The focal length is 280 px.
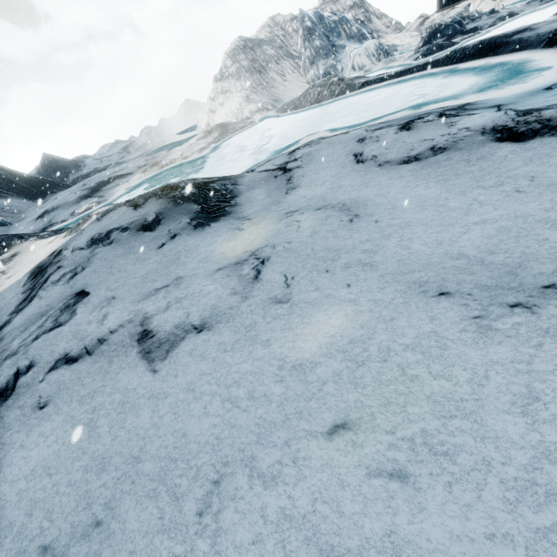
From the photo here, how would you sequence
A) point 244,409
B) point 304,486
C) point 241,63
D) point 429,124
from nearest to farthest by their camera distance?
point 304,486 → point 244,409 → point 429,124 → point 241,63

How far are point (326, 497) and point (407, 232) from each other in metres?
2.69

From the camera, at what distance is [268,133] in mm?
14492

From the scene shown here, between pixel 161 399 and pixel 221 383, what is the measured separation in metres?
0.60

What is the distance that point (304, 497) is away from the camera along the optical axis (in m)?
1.54

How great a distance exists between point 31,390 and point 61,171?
42.9 m

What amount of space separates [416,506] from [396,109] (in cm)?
1079

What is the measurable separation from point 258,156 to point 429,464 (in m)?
11.1

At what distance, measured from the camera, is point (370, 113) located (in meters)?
10.2

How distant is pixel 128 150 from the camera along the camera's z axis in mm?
38562

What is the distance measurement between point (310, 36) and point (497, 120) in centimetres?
2568

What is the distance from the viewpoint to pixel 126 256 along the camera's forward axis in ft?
17.1

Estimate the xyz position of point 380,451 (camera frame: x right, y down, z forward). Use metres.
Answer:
(0.58, 0.98, 1.58)

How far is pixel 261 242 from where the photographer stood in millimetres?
4055

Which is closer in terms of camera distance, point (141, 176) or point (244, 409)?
point (244, 409)

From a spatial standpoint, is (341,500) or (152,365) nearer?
(341,500)

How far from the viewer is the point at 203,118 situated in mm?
26781

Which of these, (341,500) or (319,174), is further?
(319,174)

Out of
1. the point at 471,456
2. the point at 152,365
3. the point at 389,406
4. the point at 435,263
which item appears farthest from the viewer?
the point at 152,365

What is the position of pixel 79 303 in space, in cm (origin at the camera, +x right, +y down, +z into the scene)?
(-305, 38, 427)

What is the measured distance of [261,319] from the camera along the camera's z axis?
9.18ft

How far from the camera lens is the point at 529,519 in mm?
1193

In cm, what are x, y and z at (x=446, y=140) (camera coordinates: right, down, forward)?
(267, -220, 444)
